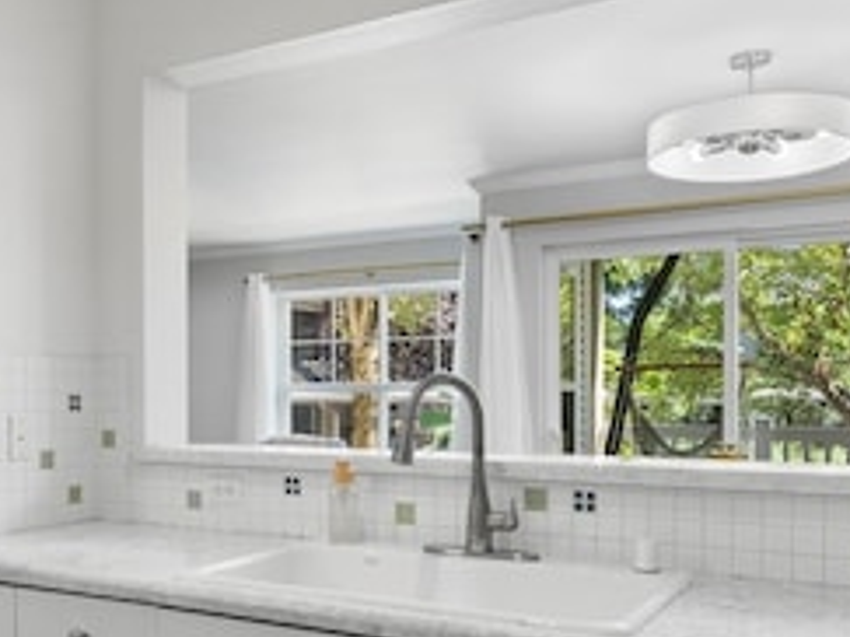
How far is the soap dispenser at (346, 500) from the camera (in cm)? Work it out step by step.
Endpoints: (346, 459), (346, 543)
Real size ≈ 18.9 cm
Apparent size = 543 - 459 = 84 px
Focal length ≈ 960 px
Depth = focal length * real size / apparent size = 960 * 18.9 / 84 = 216.0 cm
